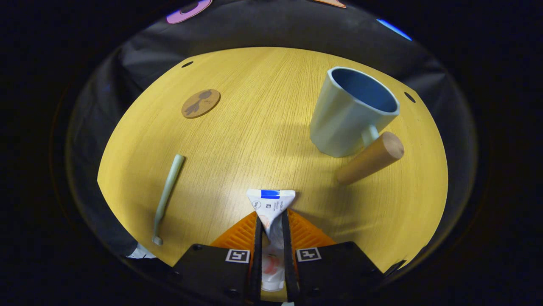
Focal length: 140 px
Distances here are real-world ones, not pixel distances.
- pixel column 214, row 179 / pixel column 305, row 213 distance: 0.126 m
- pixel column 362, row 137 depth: 0.099 m
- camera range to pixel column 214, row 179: 0.167 m
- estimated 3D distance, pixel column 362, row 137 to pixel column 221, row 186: 0.170 m
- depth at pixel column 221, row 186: 0.163 m
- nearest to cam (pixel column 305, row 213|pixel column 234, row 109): pixel column 305, row 213
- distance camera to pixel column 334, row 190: 0.155 m
